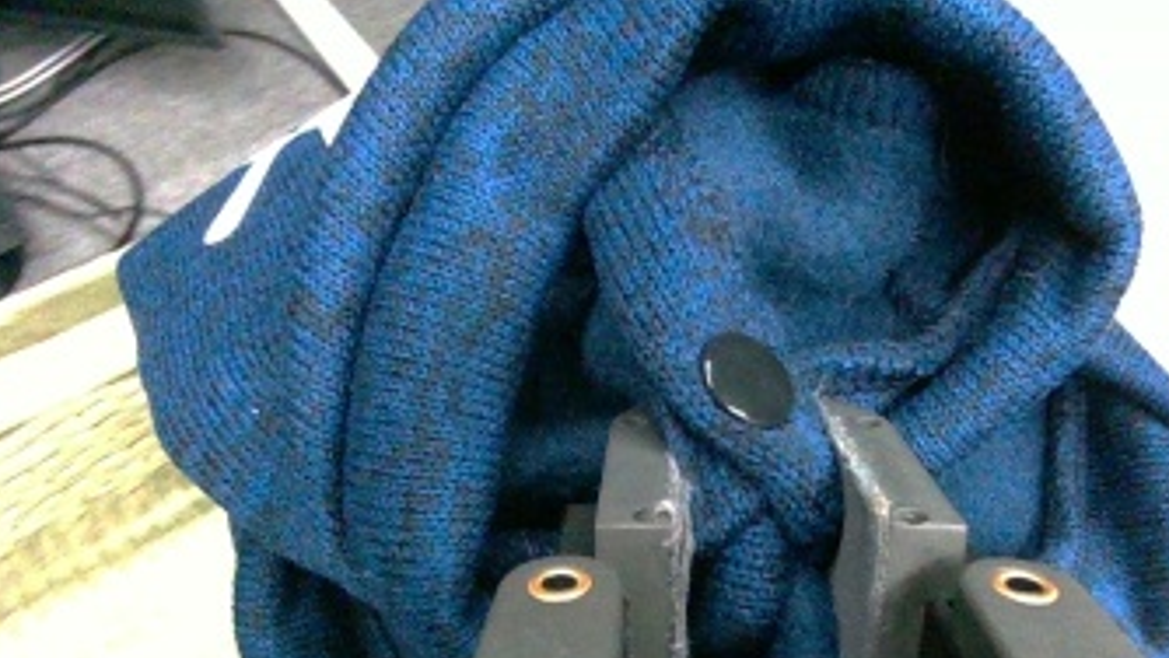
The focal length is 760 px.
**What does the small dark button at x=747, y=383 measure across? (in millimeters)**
12 mm

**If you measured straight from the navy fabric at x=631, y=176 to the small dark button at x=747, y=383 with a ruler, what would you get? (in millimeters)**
28 mm

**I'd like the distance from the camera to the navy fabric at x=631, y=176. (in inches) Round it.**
4 in

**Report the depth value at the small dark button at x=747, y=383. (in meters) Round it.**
0.09 m

